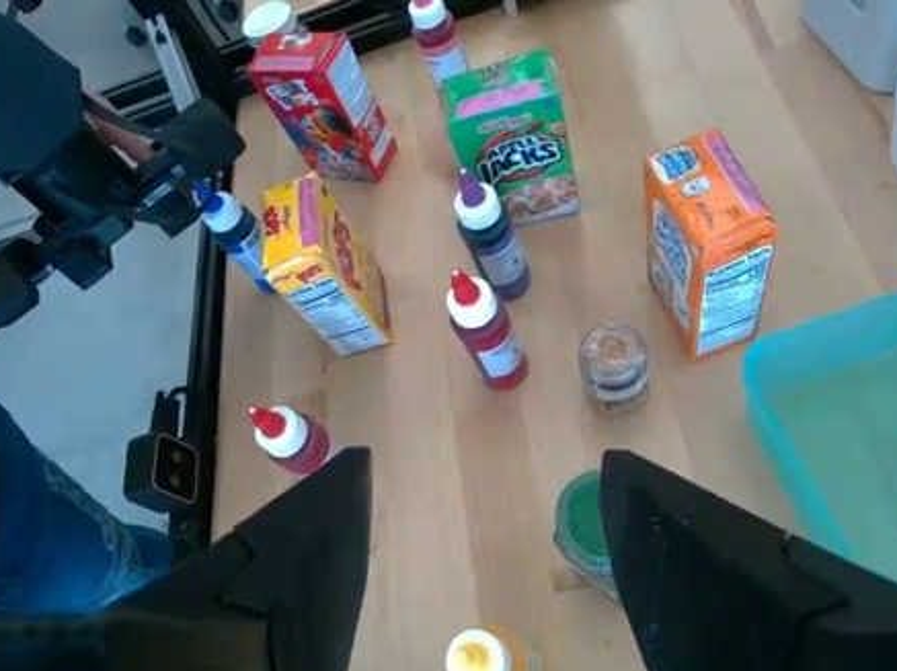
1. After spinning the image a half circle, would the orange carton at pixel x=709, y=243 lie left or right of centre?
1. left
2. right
1
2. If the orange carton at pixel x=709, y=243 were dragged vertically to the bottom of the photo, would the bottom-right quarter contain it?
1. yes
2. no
1
